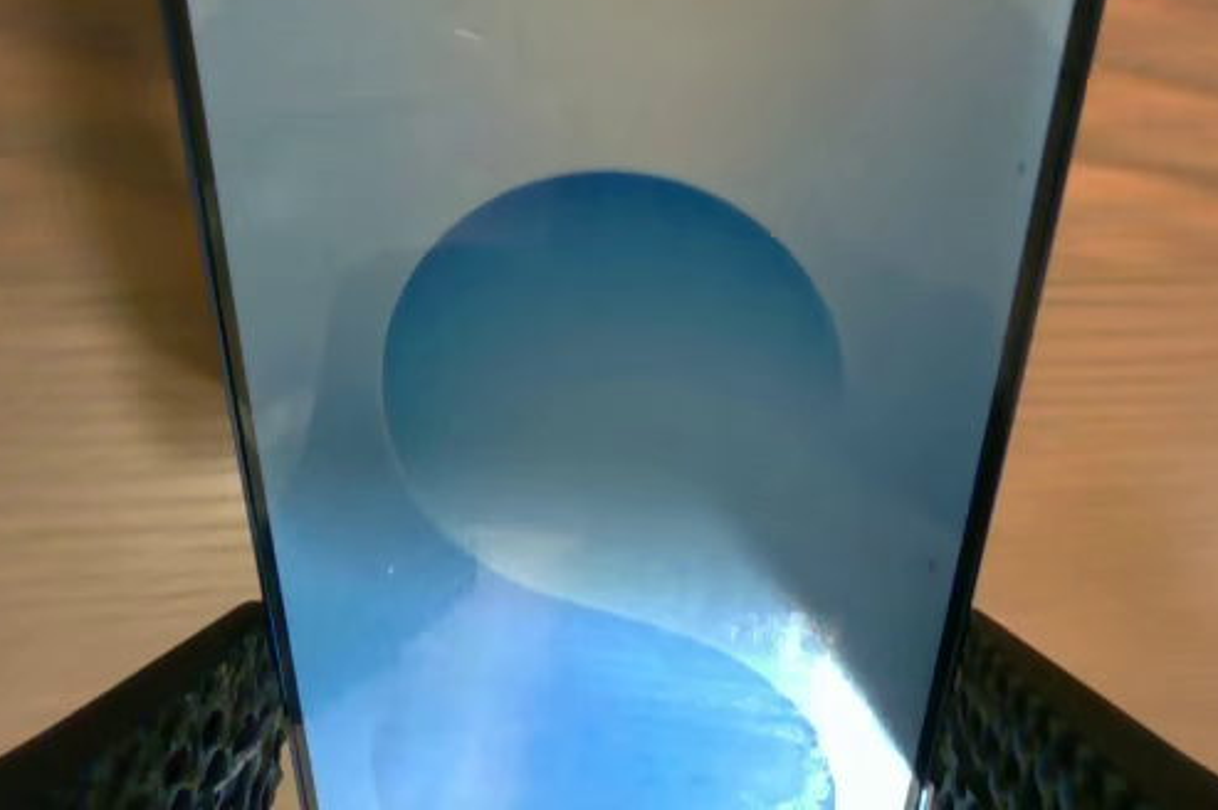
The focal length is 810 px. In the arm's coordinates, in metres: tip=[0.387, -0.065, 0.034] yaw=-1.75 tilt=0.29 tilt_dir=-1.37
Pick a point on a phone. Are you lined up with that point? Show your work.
Phone: at (631, 166)
Spot straight below the gripper: (611, 650)
Offset right in the image ≈ -0.001 m
Offset up in the image ≈ 0.057 m
Image right, in the arm's axes = (cos(yaw), sin(yaw)) = (cos(-1.75), sin(-1.75)) = (-0.178, -0.984)
Image up, in the arm's axes = (-sin(yaw), cos(yaw)) = (0.984, -0.178)
Move = offset right * image right + offset up * image up = -0.001 * (-0.178, -0.984) + 0.057 * (0.984, -0.178) = (0.056, -0.009) m
New position = tip + move = (0.387, -0.065) + (0.056, -0.009) = (0.443, -0.074) m
Length of the move = sqrt(0.056^2 + (-0.009)^2) = 0.057 m
Lined up (within 0.02 m)? 0.057 >= 0.02, so no
